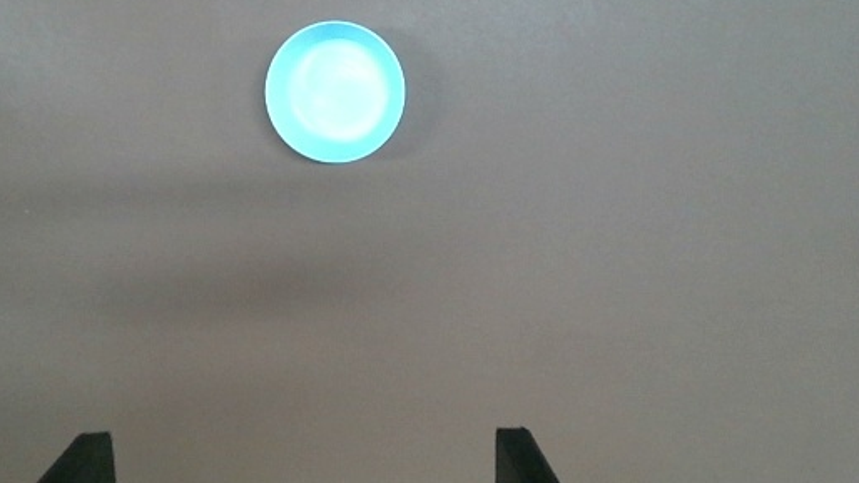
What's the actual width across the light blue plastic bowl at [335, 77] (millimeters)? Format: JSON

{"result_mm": 121}

